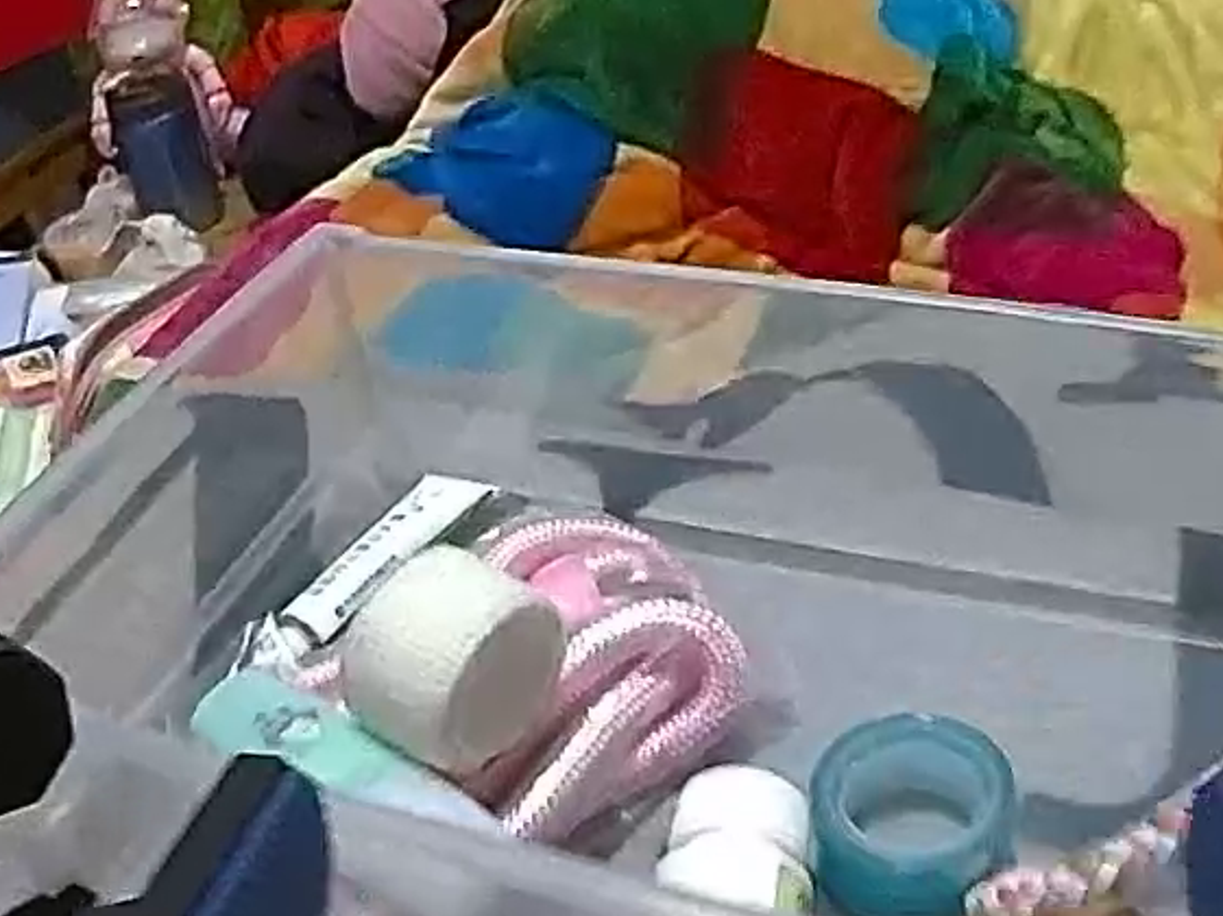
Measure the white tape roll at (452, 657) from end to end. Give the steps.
Actual size ≈ 3.6 cm
Edges: (399, 750), (505, 574)
Size in the image = √((505 - 399)² + (750 - 574)²) = 205 px
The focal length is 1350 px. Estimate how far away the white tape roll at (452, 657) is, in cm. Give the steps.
Distance = focal length · actual size / size in the image = 1350 · 3.6 / 205 = 23.7 cm
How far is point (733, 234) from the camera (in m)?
0.760
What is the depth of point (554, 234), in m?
0.723
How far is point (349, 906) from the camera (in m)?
0.202
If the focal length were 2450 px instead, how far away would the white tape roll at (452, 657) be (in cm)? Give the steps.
Distance = focal length · actual size / size in the image = 2450 · 3.6 / 205 = 43.0 cm
